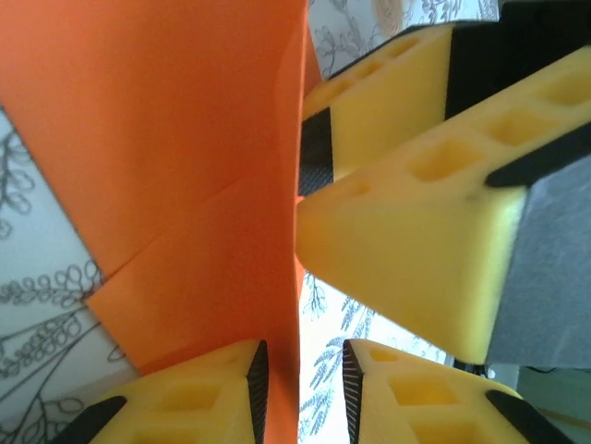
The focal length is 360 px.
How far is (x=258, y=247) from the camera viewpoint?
8.5 centimetres

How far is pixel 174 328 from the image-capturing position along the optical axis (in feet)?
0.262

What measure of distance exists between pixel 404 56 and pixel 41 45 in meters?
0.084

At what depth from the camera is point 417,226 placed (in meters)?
0.055

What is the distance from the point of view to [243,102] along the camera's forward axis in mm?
90

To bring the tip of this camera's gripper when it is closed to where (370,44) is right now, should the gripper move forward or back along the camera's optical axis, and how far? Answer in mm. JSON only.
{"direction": "forward", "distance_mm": 66}

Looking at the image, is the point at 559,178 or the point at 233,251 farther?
the point at 233,251

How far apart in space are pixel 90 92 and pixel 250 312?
5.7 centimetres

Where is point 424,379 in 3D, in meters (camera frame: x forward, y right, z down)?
(0.070, 0.024, 0.031)

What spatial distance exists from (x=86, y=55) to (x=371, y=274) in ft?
0.216

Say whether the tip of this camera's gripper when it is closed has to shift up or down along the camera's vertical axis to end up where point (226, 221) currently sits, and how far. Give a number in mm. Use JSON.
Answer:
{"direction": "up", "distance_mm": 35}

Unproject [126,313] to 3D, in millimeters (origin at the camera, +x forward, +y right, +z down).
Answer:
(73, -35, 18)

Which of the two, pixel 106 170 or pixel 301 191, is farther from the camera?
pixel 301 191

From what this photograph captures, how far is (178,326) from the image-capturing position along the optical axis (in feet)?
0.264

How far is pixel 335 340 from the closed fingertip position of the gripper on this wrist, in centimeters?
5.5

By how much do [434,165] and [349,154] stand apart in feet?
0.152

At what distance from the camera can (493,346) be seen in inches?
2.40

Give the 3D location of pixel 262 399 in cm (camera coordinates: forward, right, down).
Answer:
(8.8, -0.9, 4.3)

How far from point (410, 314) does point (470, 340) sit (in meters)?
0.010

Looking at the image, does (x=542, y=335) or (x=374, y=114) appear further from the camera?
(x=374, y=114)

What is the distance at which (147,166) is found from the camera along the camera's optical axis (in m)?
0.075

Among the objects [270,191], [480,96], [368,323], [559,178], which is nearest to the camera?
[559,178]

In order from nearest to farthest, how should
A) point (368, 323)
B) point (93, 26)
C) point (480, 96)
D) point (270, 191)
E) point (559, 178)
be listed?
point (559, 178) → point (93, 26) → point (270, 191) → point (480, 96) → point (368, 323)

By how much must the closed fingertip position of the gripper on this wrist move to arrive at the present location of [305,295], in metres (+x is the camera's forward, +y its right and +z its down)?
(0.033, 0.000, -0.009)

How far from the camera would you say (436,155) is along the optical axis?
0.062m

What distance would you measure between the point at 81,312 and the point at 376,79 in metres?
0.090

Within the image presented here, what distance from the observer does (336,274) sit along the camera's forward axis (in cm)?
7.0
